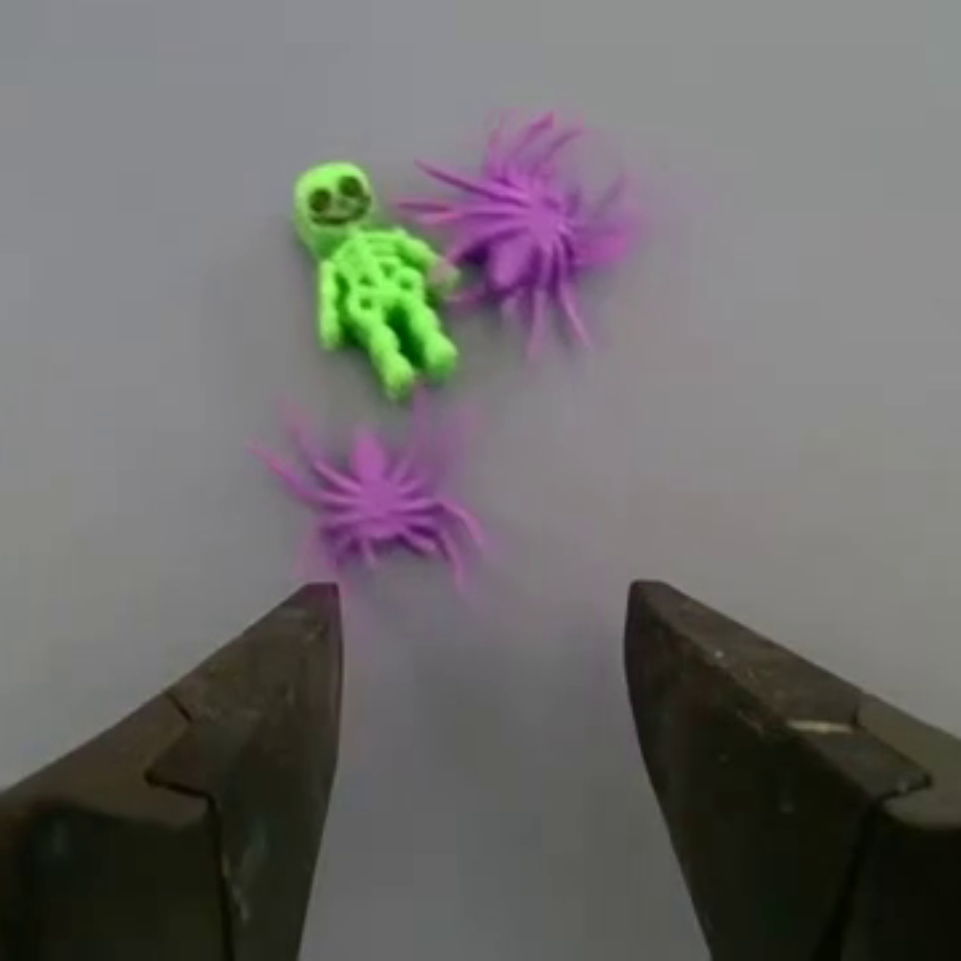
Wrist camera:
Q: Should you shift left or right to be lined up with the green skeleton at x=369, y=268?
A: left
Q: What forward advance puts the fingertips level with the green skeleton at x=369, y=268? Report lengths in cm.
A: 2.9
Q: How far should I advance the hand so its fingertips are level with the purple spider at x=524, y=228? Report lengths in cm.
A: 3.5
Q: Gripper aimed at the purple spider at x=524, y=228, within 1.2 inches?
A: No.
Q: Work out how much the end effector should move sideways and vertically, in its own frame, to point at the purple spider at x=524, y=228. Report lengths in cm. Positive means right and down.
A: 0.5, -4.5
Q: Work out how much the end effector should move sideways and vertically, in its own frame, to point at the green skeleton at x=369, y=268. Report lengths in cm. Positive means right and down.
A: -1.7, -4.1
